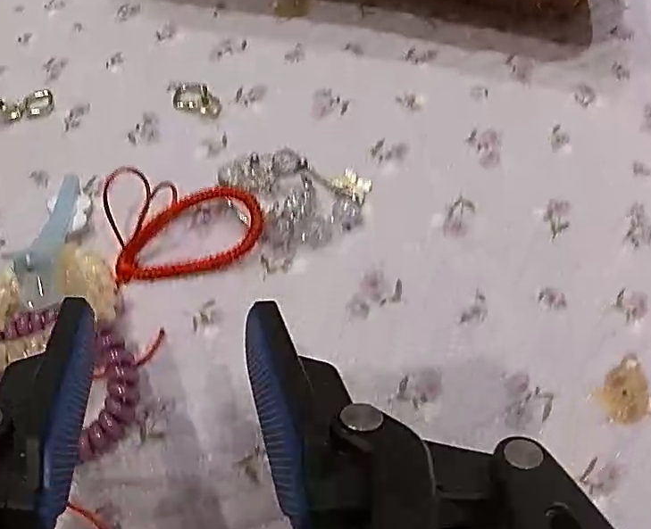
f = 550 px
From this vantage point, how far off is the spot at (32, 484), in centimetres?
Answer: 6.2 centimetres.
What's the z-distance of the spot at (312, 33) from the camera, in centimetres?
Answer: 25.2 centimetres.
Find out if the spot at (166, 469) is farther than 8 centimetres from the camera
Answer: Yep.
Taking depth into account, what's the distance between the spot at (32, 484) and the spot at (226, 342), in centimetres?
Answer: 11.3 centimetres.
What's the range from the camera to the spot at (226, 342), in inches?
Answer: 6.9 inches.
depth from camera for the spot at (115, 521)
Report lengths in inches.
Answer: 5.6 inches.
